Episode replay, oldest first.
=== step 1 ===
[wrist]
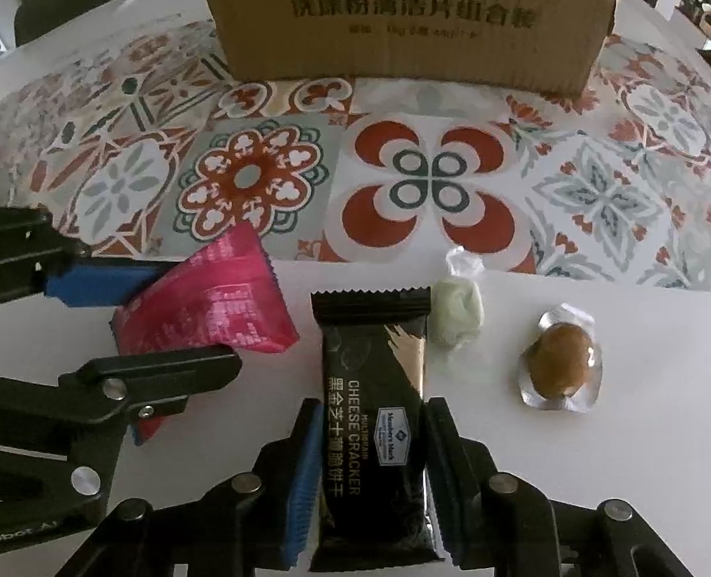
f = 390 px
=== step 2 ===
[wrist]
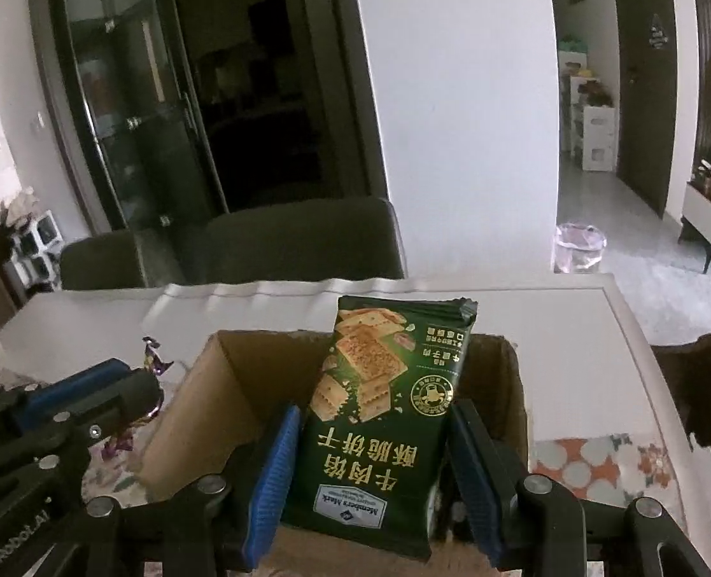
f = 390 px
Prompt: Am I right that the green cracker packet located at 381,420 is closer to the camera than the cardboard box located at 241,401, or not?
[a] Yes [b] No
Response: [a]

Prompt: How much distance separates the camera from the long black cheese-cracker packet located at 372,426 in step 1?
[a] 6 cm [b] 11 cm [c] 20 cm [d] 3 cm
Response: [b]

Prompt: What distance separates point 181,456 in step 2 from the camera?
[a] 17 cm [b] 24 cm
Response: [b]

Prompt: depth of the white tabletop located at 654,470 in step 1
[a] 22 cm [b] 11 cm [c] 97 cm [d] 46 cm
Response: [b]

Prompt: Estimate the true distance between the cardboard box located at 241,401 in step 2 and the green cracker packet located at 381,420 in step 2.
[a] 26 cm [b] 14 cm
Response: [a]

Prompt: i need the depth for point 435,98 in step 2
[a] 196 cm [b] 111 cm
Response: [b]

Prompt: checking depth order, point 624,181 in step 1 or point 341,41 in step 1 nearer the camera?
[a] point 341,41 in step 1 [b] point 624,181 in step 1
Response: [b]

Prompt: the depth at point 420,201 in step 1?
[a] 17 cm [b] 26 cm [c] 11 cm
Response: [a]

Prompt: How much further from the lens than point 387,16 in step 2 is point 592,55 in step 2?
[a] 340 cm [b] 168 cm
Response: [b]

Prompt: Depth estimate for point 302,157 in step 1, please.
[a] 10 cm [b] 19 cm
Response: [b]

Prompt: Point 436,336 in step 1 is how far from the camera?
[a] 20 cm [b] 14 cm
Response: [b]

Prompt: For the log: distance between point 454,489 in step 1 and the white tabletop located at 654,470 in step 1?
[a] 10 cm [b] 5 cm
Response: [a]

